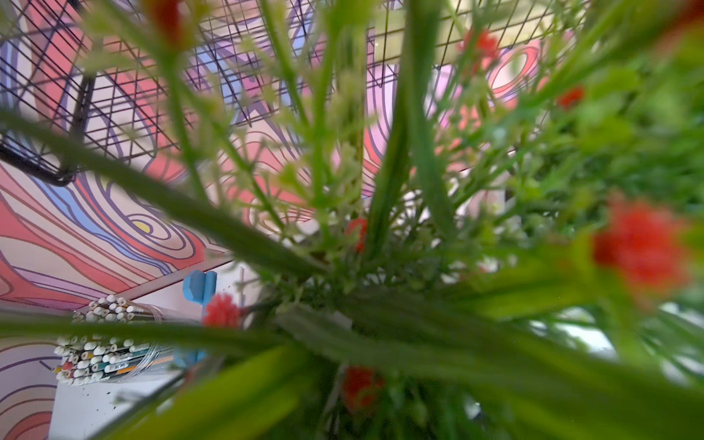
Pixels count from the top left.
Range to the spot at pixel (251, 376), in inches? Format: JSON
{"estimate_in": 2.0}

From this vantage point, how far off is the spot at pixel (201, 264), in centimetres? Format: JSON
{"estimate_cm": 50.9}

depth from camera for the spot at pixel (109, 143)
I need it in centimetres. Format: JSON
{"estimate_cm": 29.1}

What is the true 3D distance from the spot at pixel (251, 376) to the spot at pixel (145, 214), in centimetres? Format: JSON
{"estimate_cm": 45.2}

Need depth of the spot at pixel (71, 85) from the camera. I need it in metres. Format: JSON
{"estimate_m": 0.239}

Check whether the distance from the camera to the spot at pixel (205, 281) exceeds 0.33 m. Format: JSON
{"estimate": false}

